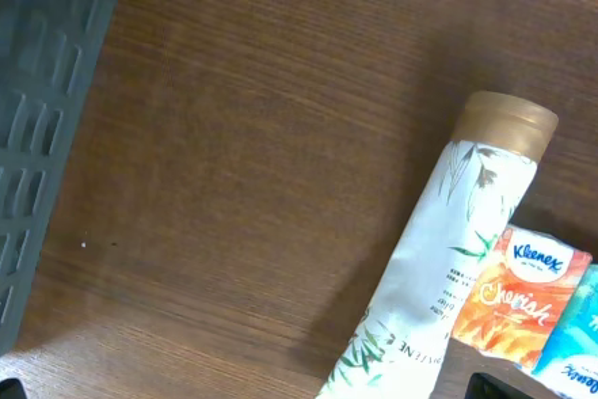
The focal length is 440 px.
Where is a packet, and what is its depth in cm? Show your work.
Pixel: (529, 278)
Opposite edges: (489, 355), (551, 237)
Span in the image = sqrt((551 - 489)^2 + (355 - 237)^2) = 133 px
Physical span ≈ 7.7 cm
Distance from the camera = focal length * physical span / span in the image = 440 * 7.7 / 133 = 25.5 cm
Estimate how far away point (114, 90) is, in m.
0.30
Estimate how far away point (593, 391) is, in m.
0.25
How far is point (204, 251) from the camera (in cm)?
30.0
